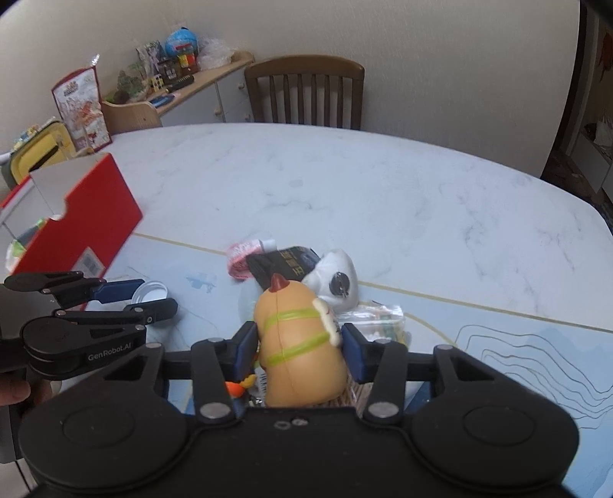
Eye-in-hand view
Query: Depth estimate for the white plush @ (337, 282), please.
Result: 8.5 inches
Query: Quick one: how much further out is the wooden chair @ (307, 94) than the spot at pixel (484, 253)?
Result: 27.6 inches
Query: How much distance separates the camera from the hot dog toy @ (301, 341)?
Result: 4.9 inches
Query: Checking: how far is the spot at pixel (525, 234) from my camera right now?
Result: 10.9 inches
Query: Depth comparison between the red box @ (77, 226) and the spot at pixel (210, 152): which is farther?
Result: the spot at pixel (210, 152)
Query: Which is the more faraway one, the black packet @ (287, 264) or the spot at pixel (274, 220)?
Result: the spot at pixel (274, 220)
Query: Does the gap between the lens and the pink tube @ (241, 255) exceed 20 inches?
Result: nope
Query: What depth would a depth sensor at the camera report for the spot at pixel (432, 78)?
Result: 31.5 inches
